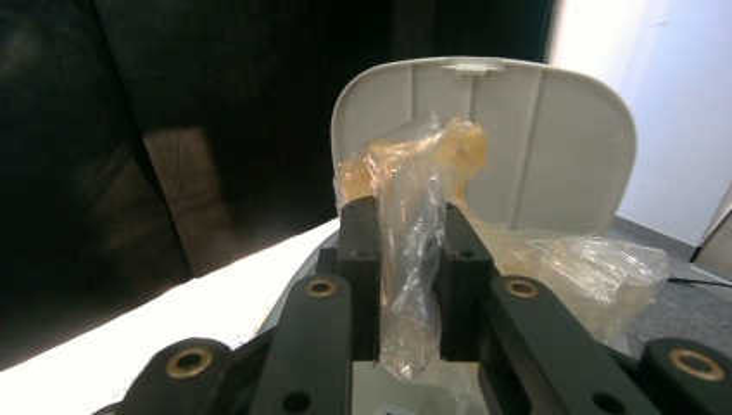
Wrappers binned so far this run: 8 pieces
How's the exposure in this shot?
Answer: It's uneven, with a blown-out white patch at lower left and very dark shadows above it.
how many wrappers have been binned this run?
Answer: 8 pieces have been binned so far.
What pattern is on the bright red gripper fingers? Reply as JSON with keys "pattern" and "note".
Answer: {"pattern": null, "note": "The gripper fingers are black, not red, and have no printed pattern."}
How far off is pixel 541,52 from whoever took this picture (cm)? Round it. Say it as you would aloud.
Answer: one hundred thirty-one centimetres
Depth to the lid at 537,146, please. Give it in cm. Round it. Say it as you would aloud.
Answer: twenty centimetres
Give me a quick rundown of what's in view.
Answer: A black gripper is pinching a piece of crumpled clear plastic, with more plastic film around it. Behind it is an upright pale grey lid. There's dark material on the left, and a pale wall and grey floor on the right.
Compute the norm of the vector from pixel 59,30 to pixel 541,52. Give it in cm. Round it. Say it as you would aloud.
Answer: one hundred thirty-eight centimetres
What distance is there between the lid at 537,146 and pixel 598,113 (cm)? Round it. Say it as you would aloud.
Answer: three centimetres
